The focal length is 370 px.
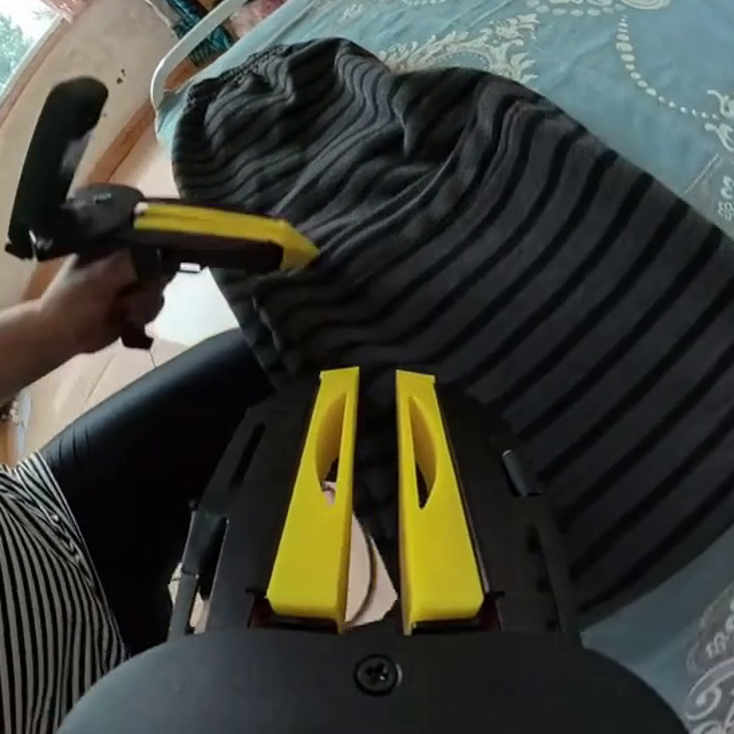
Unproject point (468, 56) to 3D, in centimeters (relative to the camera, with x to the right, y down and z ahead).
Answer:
(13.3, -42.5, 40.1)

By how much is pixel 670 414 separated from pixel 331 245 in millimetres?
325

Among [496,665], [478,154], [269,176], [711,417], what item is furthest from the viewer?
[269,176]

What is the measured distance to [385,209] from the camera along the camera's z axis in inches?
13.59

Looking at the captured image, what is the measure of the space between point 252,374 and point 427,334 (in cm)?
21.2

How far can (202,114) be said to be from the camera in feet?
1.636

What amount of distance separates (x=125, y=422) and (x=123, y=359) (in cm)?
162.6

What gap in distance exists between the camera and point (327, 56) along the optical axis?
43.6cm

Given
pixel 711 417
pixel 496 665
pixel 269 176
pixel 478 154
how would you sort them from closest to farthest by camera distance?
1. pixel 496 665
2. pixel 711 417
3. pixel 478 154
4. pixel 269 176

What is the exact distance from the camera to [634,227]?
22.6 centimetres

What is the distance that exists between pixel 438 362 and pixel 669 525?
0.704ft

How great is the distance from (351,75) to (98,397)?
6.842ft

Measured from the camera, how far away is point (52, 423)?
2.107 meters

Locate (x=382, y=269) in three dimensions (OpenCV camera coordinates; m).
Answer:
(0.013, -0.086, 0.326)

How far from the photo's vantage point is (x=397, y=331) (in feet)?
1.008

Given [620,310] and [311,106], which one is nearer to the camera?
[620,310]

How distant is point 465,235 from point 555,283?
0.086 meters

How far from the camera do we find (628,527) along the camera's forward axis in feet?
0.680

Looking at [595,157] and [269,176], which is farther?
[269,176]

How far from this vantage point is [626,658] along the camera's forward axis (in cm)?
19.3

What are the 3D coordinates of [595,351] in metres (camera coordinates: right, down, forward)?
(0.162, -0.012, 0.237)

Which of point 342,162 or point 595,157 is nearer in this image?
point 595,157

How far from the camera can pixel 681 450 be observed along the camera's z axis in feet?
0.657
